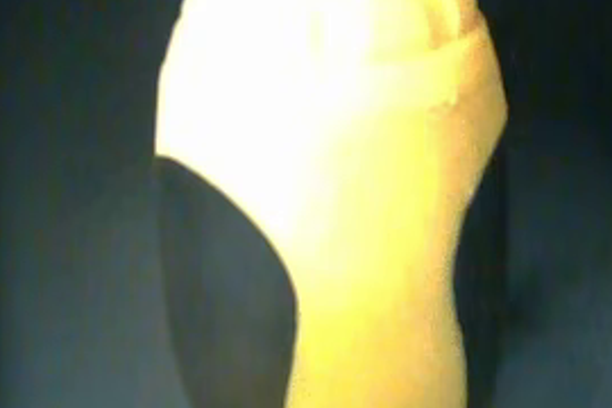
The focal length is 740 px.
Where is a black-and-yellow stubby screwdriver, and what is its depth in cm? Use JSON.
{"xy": [334, 109], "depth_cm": 5.8}
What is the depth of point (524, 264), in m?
0.123
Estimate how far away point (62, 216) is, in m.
0.116
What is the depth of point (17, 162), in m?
0.113
